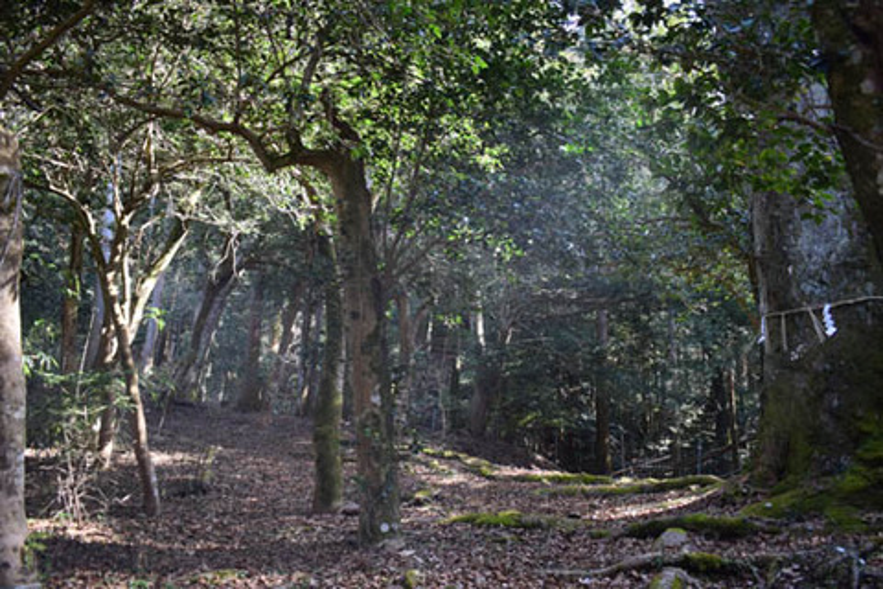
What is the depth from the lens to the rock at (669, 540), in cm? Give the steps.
Edges: (654, 541), (689, 539)
True span across the line of sight ≈ 32.1 cm
Span in pixels = √((689 - 654)² + (541 - 539)²) = 35 px
Focal length ≈ 630 px
Depth = focal length × true span / span in pixels = 630 × 32.1 / 35 = 577.8 cm
